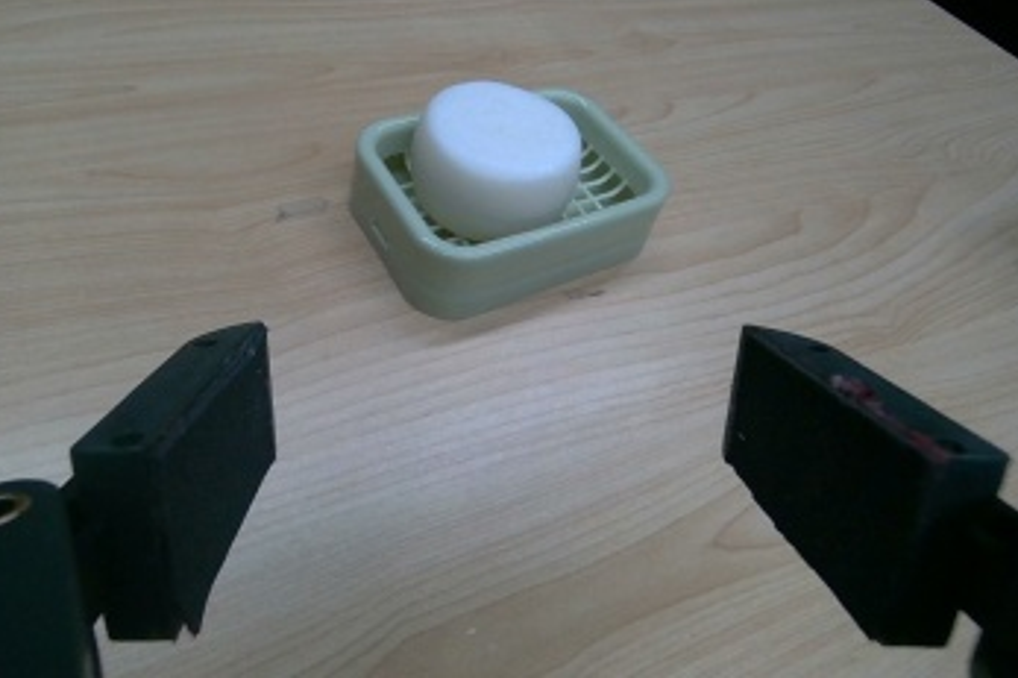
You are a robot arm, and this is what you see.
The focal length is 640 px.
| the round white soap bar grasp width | 63 millimeters. |
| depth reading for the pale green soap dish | 231 millimeters. |
